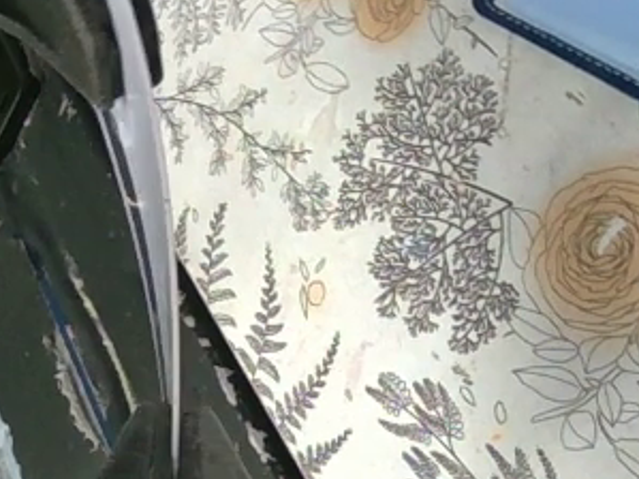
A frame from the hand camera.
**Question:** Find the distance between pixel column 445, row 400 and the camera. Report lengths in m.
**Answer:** about 0.244 m

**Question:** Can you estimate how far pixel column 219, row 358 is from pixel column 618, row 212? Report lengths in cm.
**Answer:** about 13.9 cm

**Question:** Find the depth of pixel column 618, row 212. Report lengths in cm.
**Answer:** about 22.3 cm

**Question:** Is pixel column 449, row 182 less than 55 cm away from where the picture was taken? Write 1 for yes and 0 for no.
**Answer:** 1

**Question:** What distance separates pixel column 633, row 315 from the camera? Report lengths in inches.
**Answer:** about 8.5 in

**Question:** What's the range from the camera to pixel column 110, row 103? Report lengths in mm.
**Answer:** about 143 mm

